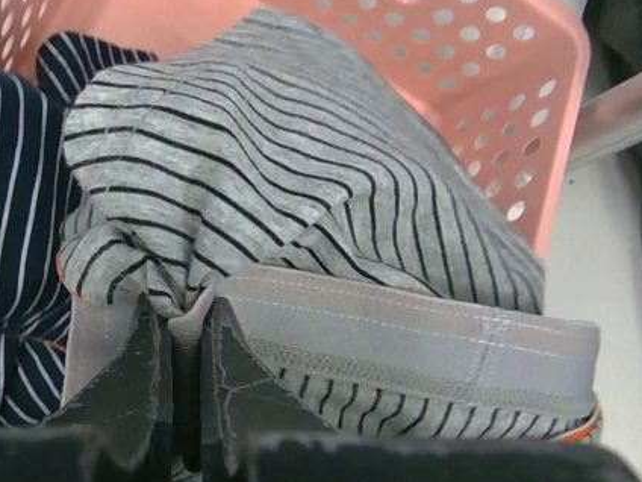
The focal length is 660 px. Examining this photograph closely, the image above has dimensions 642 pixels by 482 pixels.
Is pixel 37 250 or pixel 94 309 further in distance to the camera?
pixel 37 250

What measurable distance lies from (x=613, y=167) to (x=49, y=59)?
327mm

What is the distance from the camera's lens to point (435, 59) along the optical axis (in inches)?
12.53

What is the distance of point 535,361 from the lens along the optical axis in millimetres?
157

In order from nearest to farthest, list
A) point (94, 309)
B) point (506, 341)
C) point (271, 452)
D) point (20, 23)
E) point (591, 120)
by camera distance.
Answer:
point (271, 452) < point (94, 309) < point (506, 341) < point (20, 23) < point (591, 120)

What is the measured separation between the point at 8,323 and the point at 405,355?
0.104 m

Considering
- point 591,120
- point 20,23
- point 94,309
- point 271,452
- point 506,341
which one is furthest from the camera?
point 591,120

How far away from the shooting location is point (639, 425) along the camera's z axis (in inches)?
14.98

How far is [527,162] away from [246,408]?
0.728ft

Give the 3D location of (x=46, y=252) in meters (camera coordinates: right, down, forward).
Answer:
(-0.074, 0.003, 0.166)

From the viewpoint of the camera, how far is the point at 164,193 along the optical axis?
13.7 cm

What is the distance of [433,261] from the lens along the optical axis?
6.24 inches

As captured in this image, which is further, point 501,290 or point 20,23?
point 20,23

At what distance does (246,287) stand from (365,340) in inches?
1.16

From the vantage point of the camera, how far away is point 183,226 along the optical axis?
137 millimetres

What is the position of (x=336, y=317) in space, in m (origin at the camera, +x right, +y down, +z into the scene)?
(0.003, 0.017, 0.146)

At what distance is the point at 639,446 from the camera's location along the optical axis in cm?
37.7

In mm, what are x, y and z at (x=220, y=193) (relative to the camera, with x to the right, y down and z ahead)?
(-22, -10, 141)

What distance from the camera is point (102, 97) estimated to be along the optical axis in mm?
144

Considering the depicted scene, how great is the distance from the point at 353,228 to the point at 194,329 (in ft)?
0.162

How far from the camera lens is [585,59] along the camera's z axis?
0.286m

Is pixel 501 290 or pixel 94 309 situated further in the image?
pixel 501 290

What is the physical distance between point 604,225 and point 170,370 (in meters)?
0.353
